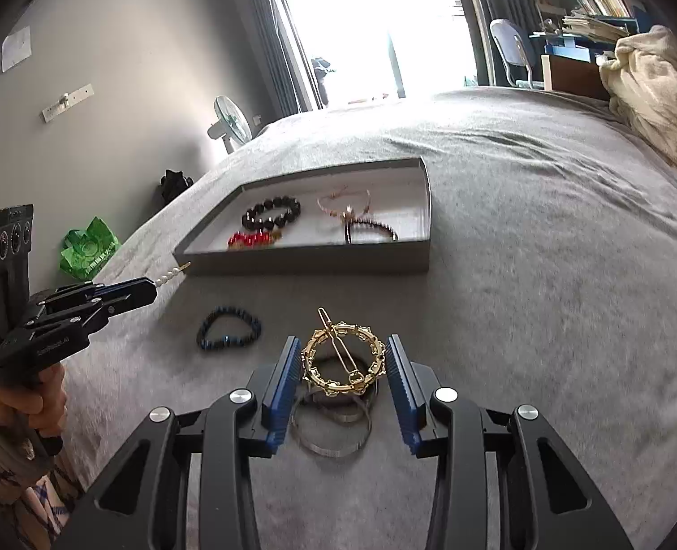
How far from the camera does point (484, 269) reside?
0.672 ft

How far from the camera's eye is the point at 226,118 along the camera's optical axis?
151.7 cm

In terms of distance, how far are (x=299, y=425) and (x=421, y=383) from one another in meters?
0.100

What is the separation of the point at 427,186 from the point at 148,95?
186.8 centimetres

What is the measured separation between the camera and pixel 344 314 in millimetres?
211

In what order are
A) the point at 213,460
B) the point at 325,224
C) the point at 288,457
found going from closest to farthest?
1. the point at 213,460
2. the point at 288,457
3. the point at 325,224

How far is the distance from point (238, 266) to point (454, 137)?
0.456m

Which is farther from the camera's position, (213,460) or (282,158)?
(282,158)

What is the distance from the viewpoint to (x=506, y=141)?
39.8 centimetres

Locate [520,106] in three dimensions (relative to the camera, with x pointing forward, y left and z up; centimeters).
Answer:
(59.3, -56.2, 52.2)

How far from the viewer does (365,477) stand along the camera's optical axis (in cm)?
11.8

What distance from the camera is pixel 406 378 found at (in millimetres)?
87

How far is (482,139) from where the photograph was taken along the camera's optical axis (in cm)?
42.3

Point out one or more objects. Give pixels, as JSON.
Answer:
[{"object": "dark blue bead bracelet", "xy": [229, 328]}, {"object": "gold ring-shaped hair clip", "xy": [343, 364]}]

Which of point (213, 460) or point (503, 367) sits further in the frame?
point (503, 367)

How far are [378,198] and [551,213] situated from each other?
0.213 m

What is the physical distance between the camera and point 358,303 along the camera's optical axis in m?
0.216

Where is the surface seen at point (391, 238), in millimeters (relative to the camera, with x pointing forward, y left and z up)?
(269, -52, 36)
